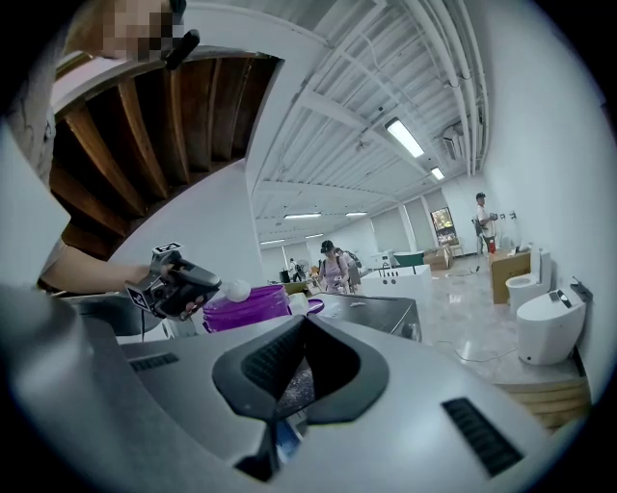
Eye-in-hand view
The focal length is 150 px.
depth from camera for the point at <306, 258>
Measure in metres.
4.515 metres
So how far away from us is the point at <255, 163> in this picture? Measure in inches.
64.4 inches
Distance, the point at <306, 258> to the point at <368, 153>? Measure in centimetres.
327.7 centimetres
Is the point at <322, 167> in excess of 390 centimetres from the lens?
No
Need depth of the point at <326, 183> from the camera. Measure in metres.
3.083 metres
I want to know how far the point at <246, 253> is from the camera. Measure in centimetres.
154.1 centimetres
